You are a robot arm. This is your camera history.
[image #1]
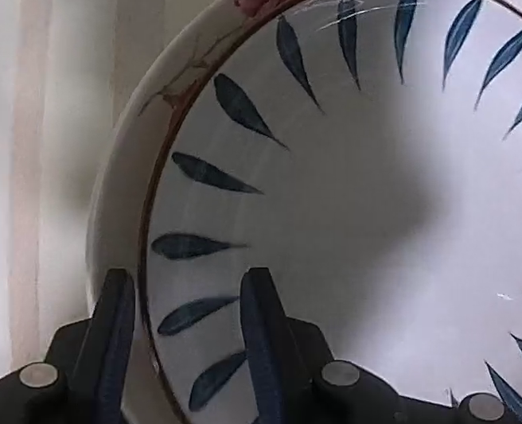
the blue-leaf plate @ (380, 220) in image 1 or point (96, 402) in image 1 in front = Point (96, 402) in image 1
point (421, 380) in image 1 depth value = 16.8 centimeters
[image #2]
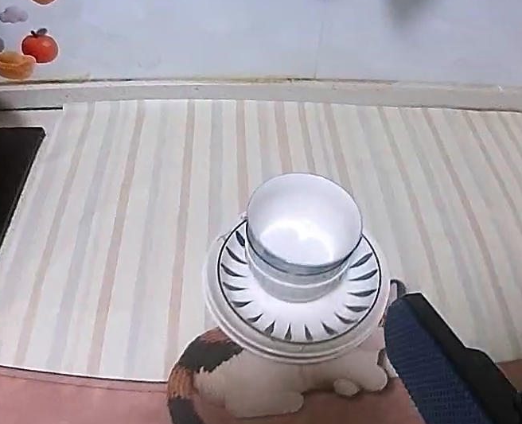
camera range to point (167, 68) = 74.2 centimeters
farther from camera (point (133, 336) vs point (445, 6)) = Point (445, 6)
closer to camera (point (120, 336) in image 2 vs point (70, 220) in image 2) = Point (120, 336) in image 2
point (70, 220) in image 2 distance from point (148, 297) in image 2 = 16.1 centimeters
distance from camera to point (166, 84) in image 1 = 12.4 centimeters
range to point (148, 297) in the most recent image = 54.4 centimeters
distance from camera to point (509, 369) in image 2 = 50.5 centimeters
